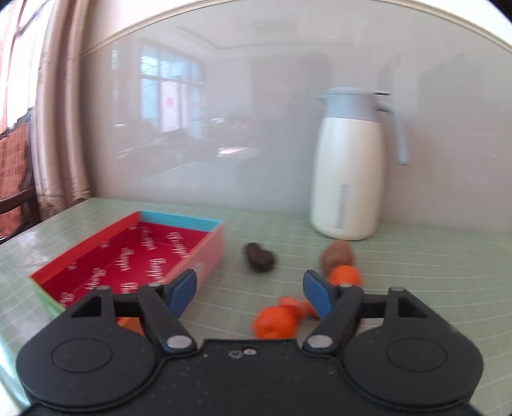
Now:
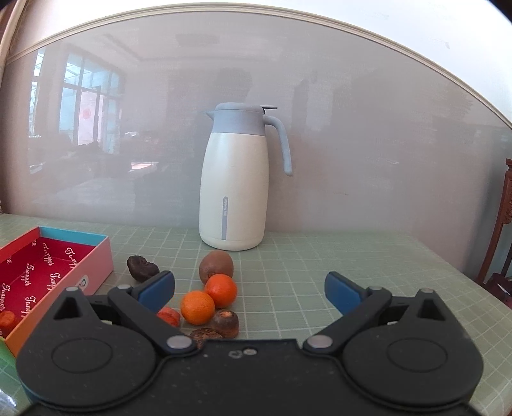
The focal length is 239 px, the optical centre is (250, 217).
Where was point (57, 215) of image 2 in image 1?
[153, 199]
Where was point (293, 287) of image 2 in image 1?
[408, 282]
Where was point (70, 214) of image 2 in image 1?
[168, 197]
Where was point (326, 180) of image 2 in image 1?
[433, 171]
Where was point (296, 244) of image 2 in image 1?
[406, 236]
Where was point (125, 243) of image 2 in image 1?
[234, 229]
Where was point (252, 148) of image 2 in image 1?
[370, 134]
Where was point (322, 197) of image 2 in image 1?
[430, 189]
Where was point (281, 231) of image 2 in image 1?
[390, 222]
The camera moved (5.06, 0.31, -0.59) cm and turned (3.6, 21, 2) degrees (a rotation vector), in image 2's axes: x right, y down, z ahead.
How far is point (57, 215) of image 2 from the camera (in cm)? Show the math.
In image 1: (153, 199)
Lens distortion: too large to triangulate
Depth ≈ 50.0 cm
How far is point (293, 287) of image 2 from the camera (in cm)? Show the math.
In image 1: (408, 282)
Lens distortion: too large to triangulate
Depth ≈ 33.2 cm
